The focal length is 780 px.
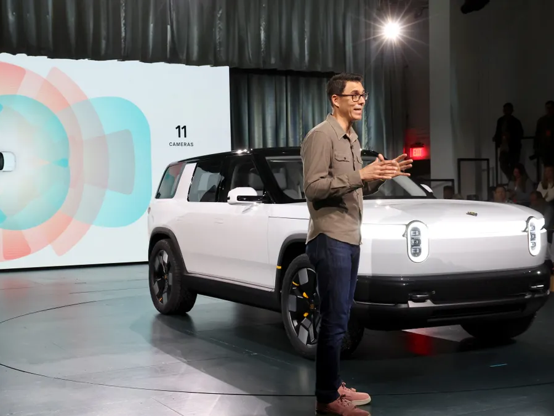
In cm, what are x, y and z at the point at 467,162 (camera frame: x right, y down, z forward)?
(376, -90, 1546)

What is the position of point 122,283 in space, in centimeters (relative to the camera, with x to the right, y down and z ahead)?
(-198, 97, 988)

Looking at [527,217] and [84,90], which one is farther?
[84,90]

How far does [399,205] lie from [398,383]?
3.96ft

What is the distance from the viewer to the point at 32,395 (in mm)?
4317

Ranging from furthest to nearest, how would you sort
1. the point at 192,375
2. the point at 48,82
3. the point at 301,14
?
1. the point at 301,14
2. the point at 48,82
3. the point at 192,375

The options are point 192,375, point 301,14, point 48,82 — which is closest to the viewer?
point 192,375

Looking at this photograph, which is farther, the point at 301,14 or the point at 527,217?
the point at 301,14

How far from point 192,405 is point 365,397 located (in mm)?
902

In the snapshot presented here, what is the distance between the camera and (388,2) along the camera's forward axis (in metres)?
16.1

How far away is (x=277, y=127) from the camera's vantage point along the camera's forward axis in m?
14.7

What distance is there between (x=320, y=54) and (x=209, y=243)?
9.17 meters

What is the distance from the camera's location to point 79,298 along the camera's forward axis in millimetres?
8453

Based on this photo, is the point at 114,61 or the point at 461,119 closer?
the point at 114,61

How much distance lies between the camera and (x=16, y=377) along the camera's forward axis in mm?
4753

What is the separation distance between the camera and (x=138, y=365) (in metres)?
5.06

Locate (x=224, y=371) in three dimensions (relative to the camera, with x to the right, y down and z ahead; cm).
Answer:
(-33, 102, 485)

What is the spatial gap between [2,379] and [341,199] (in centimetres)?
247

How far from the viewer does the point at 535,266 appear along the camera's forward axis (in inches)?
195

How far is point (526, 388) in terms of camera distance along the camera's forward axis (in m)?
4.33

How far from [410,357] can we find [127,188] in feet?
26.7

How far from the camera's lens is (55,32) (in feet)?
40.6

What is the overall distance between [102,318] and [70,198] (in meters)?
5.48
